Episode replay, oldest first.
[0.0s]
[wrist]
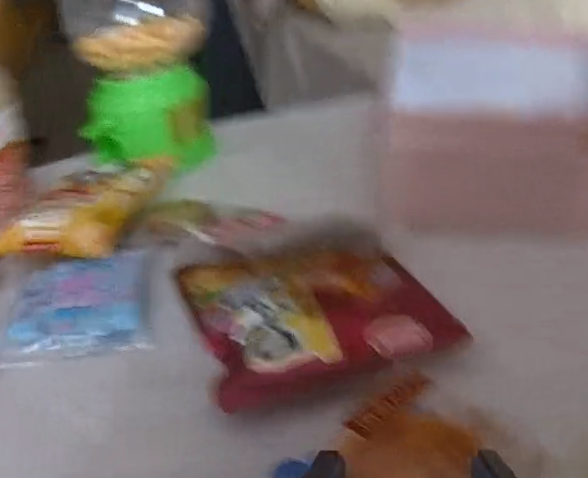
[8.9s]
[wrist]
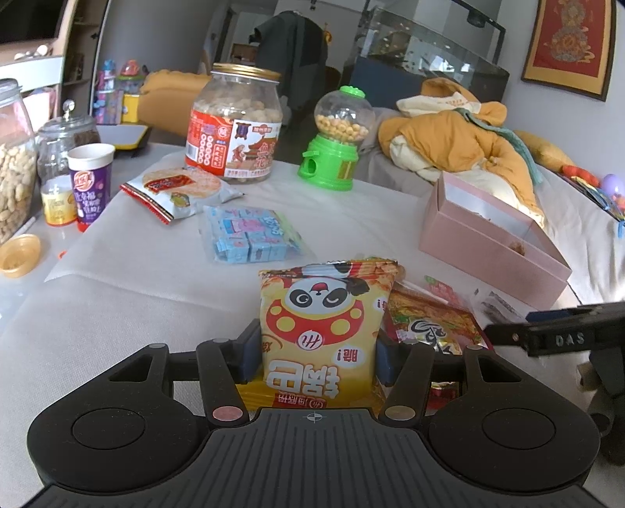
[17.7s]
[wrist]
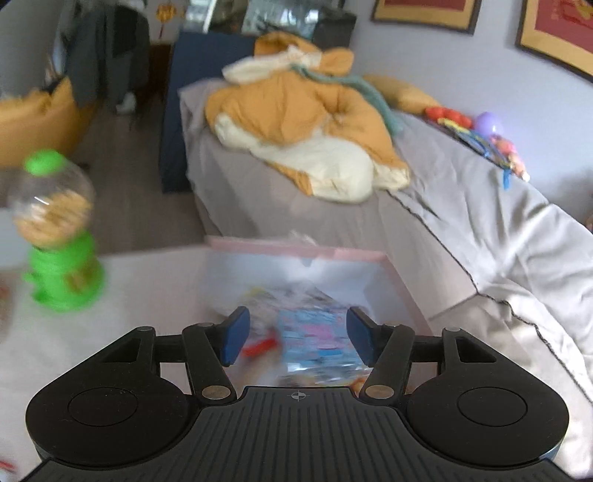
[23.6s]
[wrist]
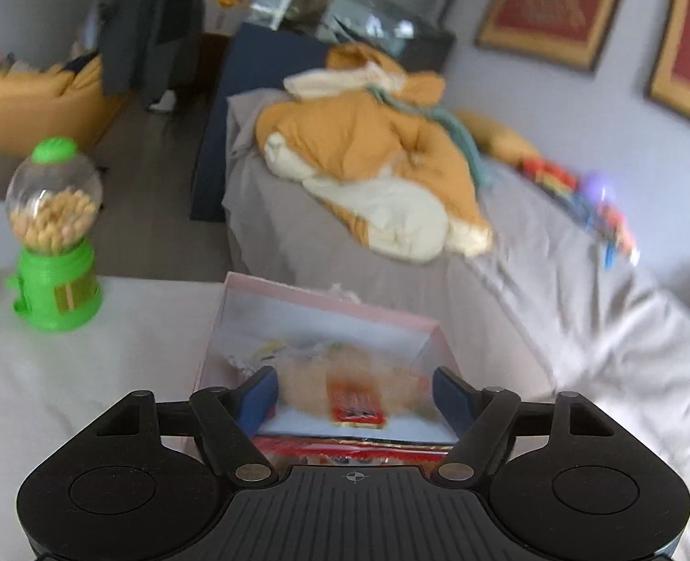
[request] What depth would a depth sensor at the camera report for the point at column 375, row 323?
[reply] Its depth is about 30cm.
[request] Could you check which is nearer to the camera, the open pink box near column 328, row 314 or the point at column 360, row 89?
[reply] The open pink box near column 328, row 314, I think.
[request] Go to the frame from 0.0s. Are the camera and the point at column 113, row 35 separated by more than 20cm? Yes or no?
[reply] Yes
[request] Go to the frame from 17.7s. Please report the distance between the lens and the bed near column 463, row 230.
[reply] It's 75cm away.
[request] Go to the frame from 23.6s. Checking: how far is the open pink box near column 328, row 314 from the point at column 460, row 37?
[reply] About 175cm, straight-line.
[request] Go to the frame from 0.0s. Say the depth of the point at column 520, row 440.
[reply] The camera is 19cm from the point at column 520, row 440.
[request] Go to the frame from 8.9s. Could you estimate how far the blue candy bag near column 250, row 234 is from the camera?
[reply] I'd say 22cm.
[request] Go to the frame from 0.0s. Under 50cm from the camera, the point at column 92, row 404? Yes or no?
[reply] Yes
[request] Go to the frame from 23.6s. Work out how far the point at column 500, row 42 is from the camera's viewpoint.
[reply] 114cm.
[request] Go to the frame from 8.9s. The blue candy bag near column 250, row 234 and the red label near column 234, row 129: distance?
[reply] Around 15cm, point to point.
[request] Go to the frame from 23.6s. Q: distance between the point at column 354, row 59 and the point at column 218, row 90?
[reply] 54cm
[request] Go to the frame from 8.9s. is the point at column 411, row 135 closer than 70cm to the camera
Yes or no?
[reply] No
